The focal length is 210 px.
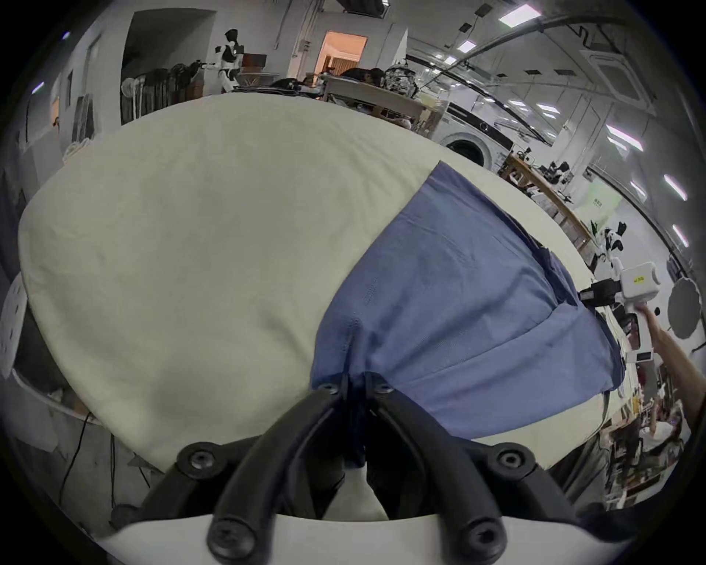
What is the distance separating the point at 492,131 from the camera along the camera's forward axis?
3.323 feet

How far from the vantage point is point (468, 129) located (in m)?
1.059

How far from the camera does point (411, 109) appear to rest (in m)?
1.179

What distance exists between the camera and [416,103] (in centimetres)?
110.0

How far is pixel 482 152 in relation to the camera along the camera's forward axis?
1163mm

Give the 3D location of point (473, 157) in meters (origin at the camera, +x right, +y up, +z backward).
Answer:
(0.905, 0.952, -1.231)

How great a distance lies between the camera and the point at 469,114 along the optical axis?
98.0 cm

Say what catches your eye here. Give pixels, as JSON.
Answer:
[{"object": "shirt", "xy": [457, 305]}]

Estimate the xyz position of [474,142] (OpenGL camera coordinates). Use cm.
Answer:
(87.3, 102.0, -112.6)

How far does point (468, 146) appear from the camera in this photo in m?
1.177

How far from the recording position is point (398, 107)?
1.196 m
